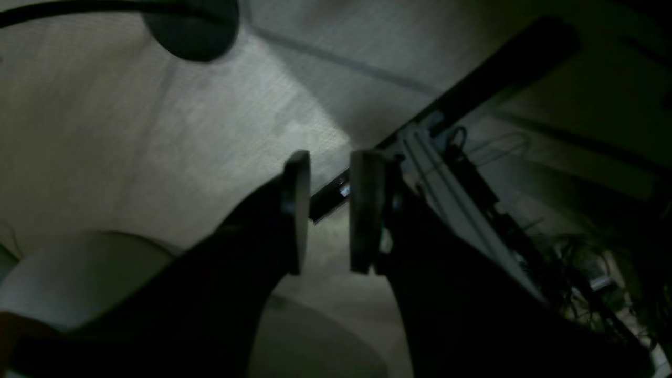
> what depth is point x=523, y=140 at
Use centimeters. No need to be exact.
Approximately 22 cm.
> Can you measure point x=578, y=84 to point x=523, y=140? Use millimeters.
Close to 51 mm.
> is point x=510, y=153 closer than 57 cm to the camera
Yes
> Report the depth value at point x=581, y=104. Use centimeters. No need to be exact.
Maybe 21 cm.
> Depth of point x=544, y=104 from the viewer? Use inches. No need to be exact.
The depth is 8 in.
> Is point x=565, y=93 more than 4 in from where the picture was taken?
Yes
